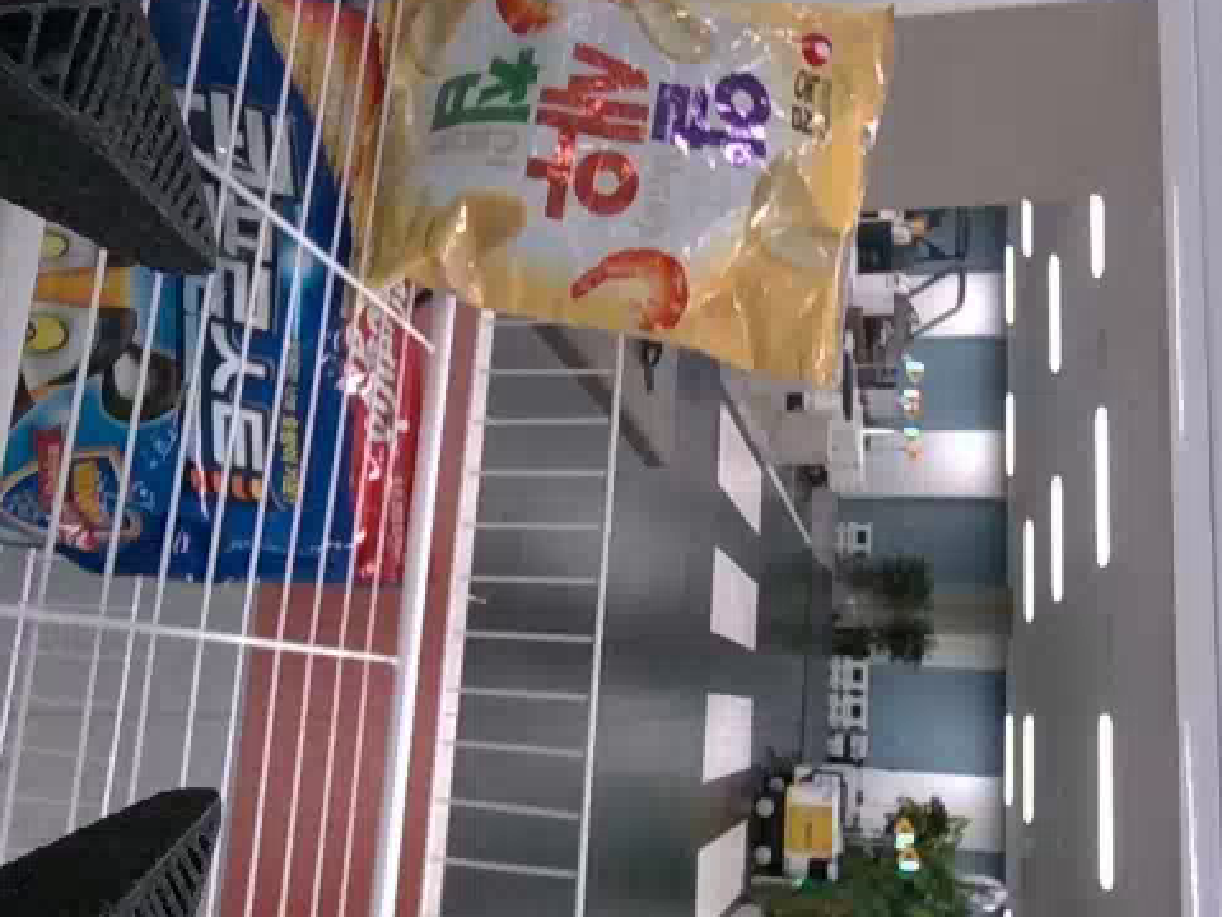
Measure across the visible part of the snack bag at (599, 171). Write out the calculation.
Physical size ≈ 22.1 cm
Edge pixels: (379, 148), (858, 198)
Size in the image = √((858 − 379)² + (198 − 148)²) = 482 px
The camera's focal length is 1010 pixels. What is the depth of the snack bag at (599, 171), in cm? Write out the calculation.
Distance from the camera = focal length × physical size / size in the image = 1010 × 22.1 / 482 = 46.3 cm
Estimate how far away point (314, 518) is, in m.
0.47
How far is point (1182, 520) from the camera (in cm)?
41.1
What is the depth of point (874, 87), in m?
0.47
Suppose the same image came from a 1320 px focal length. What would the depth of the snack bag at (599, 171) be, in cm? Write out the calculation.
Distance from the camera = focal length × physical size / size in the image = 1320 × 22.1 / 482 = 60.5 cm
